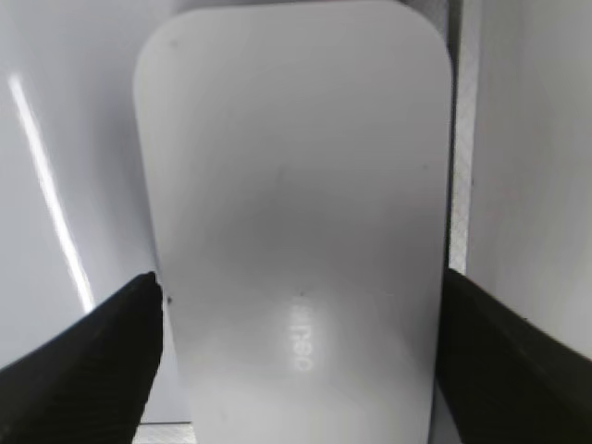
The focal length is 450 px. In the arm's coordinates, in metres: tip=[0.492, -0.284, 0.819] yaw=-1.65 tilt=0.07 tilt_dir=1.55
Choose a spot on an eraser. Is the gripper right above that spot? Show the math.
Eraser: pixel (296, 185)
Where the gripper would land: (293, 300)
Error right in the picture ≈ 0.001 m
Error up in the picture ≈ 0.039 m
Picture right, in the arm's axes = (cos(yaw), sin(yaw)) = (cos(-1.65), sin(-1.65)) = (-0.079, -0.997)
Picture up, in the arm's axes = (-sin(yaw), cos(yaw)) = (0.997, -0.079)
Move = error right × picture right + error up × picture up = 0.001 × (-0.079, -0.997) + 0.039 × (0.997, -0.079) = (0.039, -0.004) m
Goal = tip + move = (0.492, -0.284) + (0.039, -0.004) = (0.531, -0.288) m
Distance to move = √(0.039² + (-0.004)²) = 0.039 m
Lined up (within 0.02 m)? 0.039 ≥ 0.02, so no
